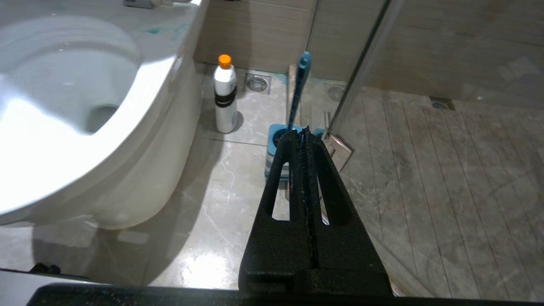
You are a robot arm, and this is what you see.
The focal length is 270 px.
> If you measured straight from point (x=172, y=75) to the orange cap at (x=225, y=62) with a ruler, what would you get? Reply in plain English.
The segment joining point (x=172, y=75) and the orange cap at (x=225, y=62) has a length of 0.227 metres.
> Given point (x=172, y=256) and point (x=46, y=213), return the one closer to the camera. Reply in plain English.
Weighing point (x=172, y=256) against point (x=46, y=213) for camera distance, the nearer is point (x=46, y=213).
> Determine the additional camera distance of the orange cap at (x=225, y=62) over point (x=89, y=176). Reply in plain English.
The depth of the orange cap at (x=225, y=62) exceeds that of point (x=89, y=176) by 0.305 metres.
